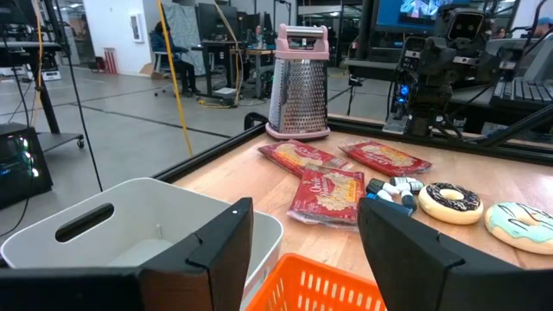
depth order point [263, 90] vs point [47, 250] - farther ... point [263, 90]
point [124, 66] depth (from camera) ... 6.1 meters
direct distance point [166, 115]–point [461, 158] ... 3.8 meters
